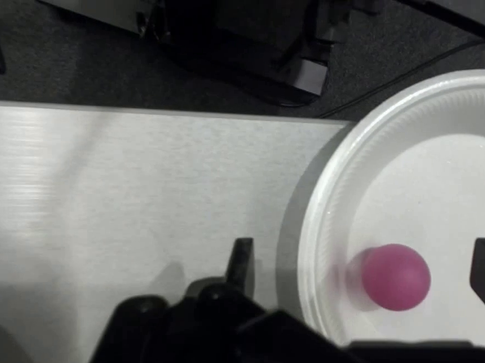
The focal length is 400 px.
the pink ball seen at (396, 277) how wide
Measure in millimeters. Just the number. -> 39
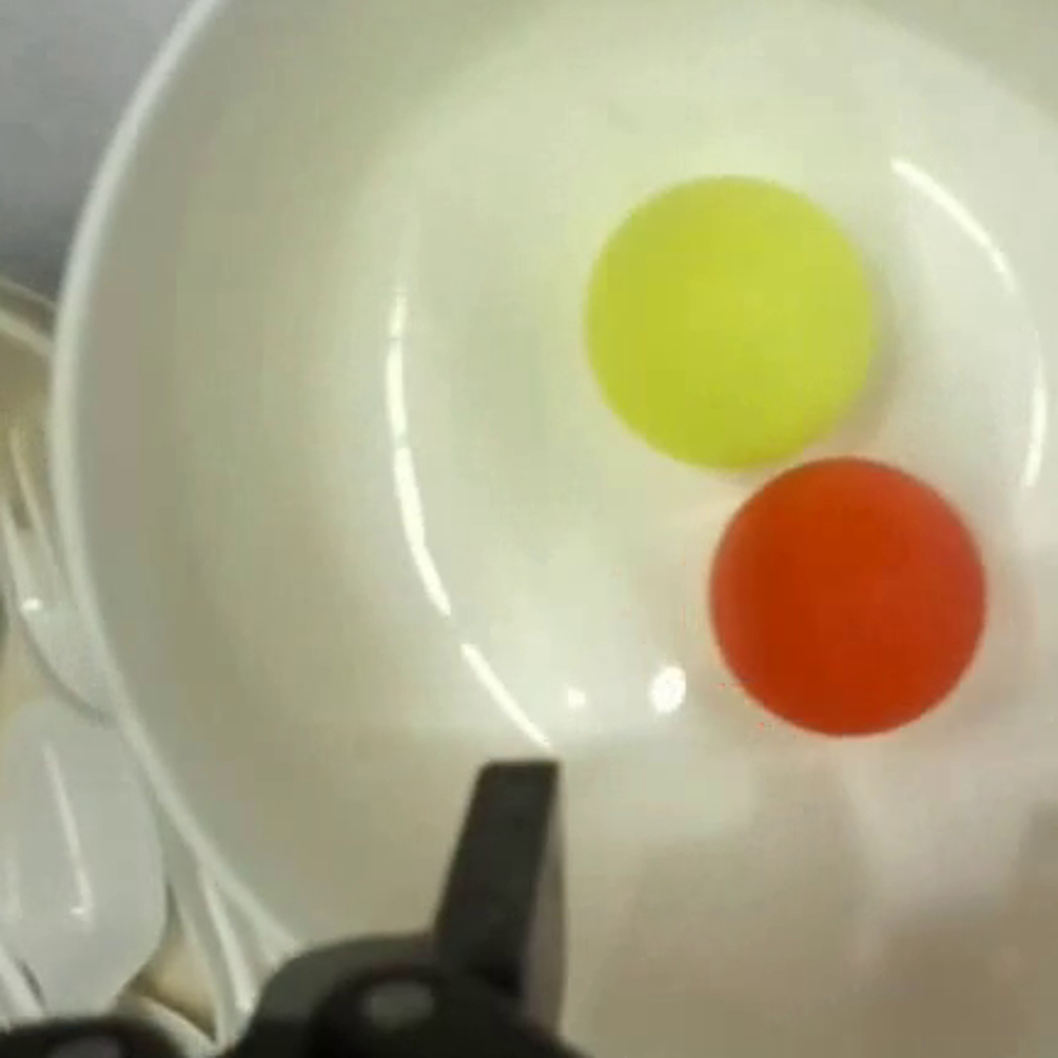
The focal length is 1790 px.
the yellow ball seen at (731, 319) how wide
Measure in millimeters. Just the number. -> 43
